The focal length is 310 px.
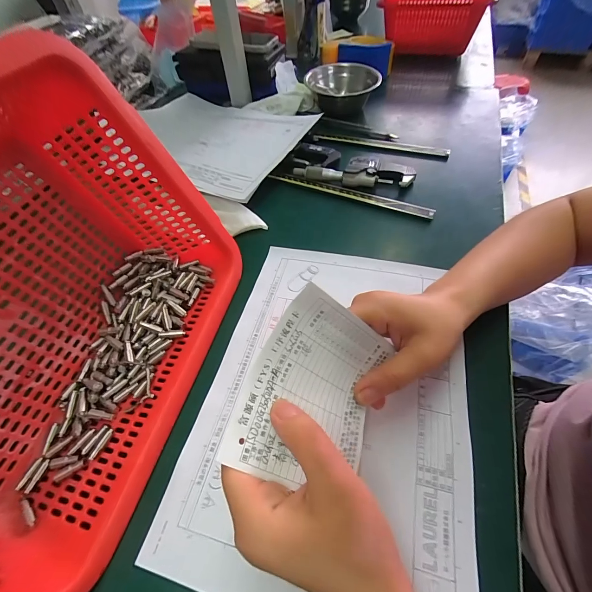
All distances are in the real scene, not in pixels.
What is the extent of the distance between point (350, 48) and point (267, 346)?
0.633 m

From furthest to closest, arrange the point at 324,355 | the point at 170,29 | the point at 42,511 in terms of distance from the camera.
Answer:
the point at 170,29, the point at 42,511, the point at 324,355

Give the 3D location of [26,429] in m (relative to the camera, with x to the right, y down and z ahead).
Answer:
(-0.212, 0.105, 0.241)

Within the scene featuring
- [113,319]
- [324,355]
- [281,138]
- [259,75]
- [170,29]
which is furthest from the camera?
[170,29]

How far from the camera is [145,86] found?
0.572 m

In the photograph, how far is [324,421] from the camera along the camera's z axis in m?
0.193

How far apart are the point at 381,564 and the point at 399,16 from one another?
0.833 meters

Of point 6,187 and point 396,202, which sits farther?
point 396,202

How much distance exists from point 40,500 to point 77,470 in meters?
0.032

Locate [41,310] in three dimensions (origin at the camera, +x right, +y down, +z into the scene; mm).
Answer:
(-214, 12, 257)

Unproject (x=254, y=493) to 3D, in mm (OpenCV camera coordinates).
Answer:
(-20, 96, 148)

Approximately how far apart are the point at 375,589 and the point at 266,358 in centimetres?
11.6

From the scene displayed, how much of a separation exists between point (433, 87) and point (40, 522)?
0.796 metres

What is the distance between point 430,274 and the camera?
12.62 inches

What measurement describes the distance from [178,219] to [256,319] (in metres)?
0.125

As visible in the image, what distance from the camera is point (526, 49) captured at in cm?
188.6

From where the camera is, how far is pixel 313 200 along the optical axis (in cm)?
41.4

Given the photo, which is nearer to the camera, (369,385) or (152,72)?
(369,385)

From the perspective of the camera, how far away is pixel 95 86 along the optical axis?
0.214 meters

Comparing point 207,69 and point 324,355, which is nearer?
point 324,355

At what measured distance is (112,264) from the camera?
0.308 metres

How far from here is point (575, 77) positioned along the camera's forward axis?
1.817 meters

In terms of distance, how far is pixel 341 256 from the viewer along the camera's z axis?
1.124ft
